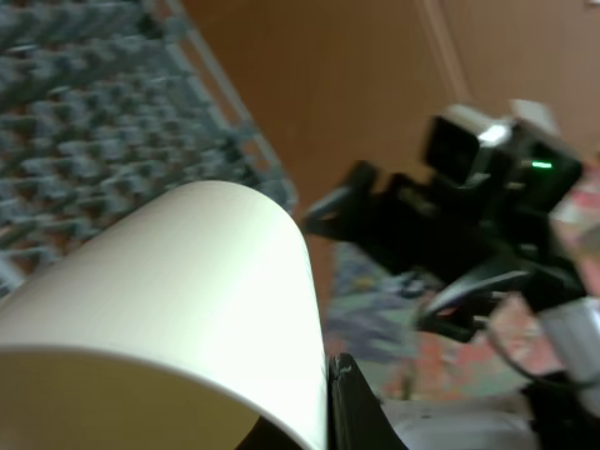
Operator: What depth would a depth sensor at the camera report for the spot at <380, 300> in mm? Number only.
Robot: 1168
Operator: Let me know the depth of the spot at <54, 49>. Use mm. Number only.
Robot: 496
Operator: Estimate the true distance between the spot at <380, 300> and the spot at <346, 260>. Use mm. Number only.
Robot: 165
Operator: Is it the spot at <264, 153> or the spot at <246, 49> that's farther from the camera?
Robot: spot at <246, 49>
Operator: Depth estimate for the spot at <233, 193>, please. Use mm. Number only.
Robot: 132
Operator: Do you think the spot at <509, 103> or the spot at <346, 260> is closer to the camera?
Robot: spot at <509, 103>
Operator: Give me the direct distance from the spot at <233, 193> to the spot at <246, 49>. Use mm. Number only.
Robot: 824
